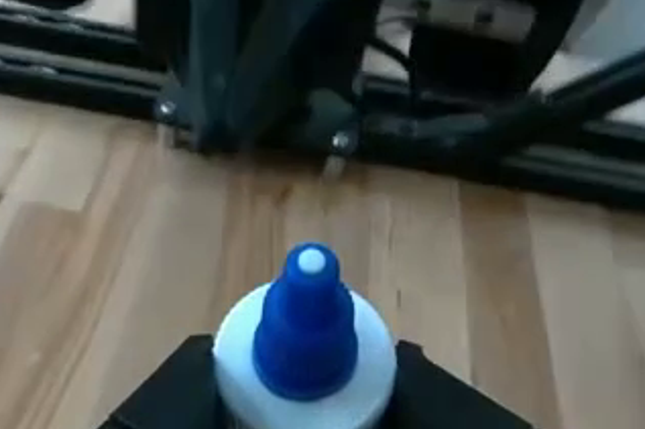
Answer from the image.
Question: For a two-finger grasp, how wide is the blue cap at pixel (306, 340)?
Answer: 12 millimeters.

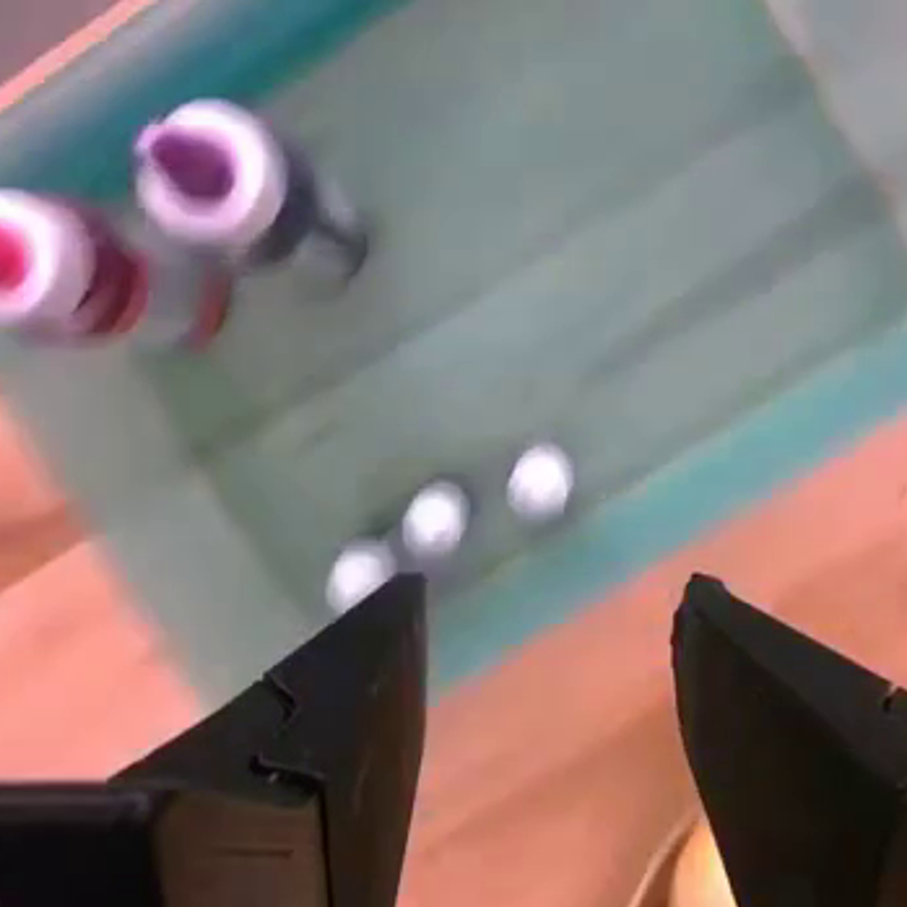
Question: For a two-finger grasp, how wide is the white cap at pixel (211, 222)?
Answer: 30 millimeters.

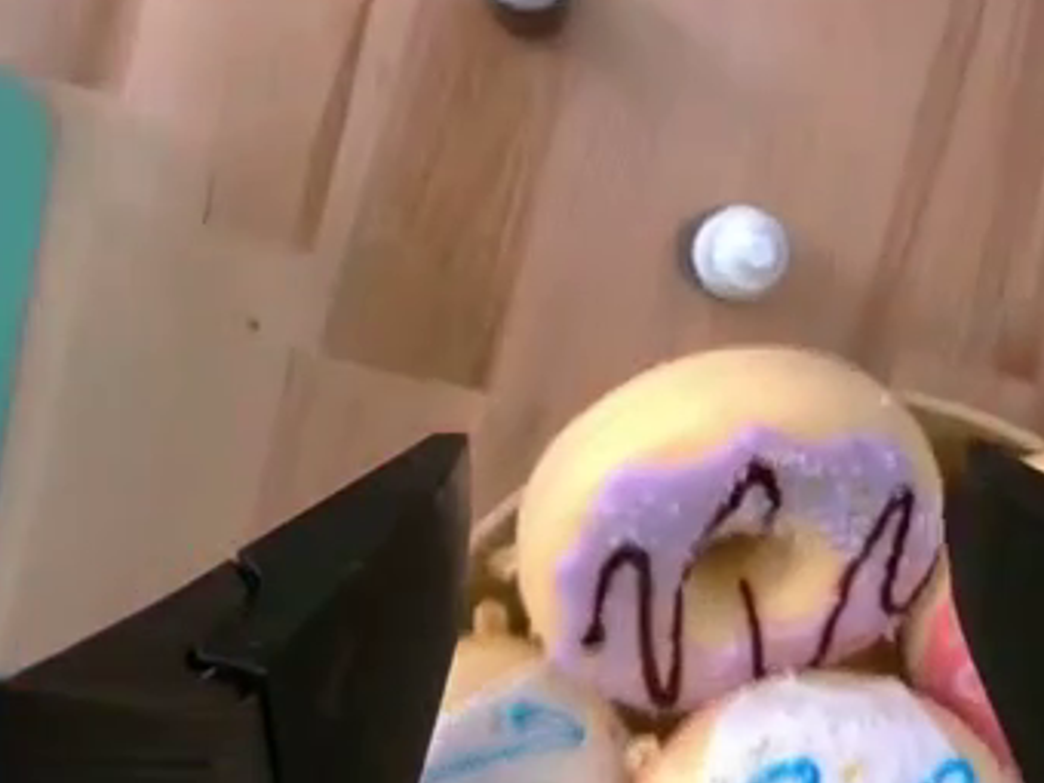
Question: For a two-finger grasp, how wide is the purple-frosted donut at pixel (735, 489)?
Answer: 78 millimeters.

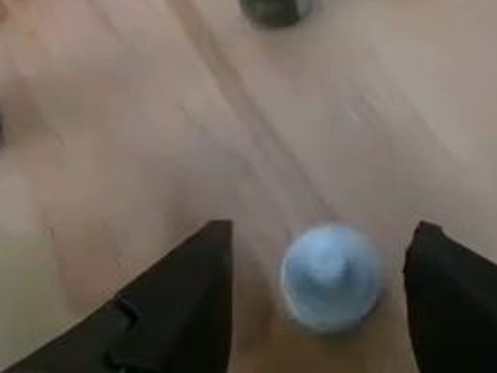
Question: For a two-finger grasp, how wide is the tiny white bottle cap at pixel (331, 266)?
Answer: 22 millimeters.

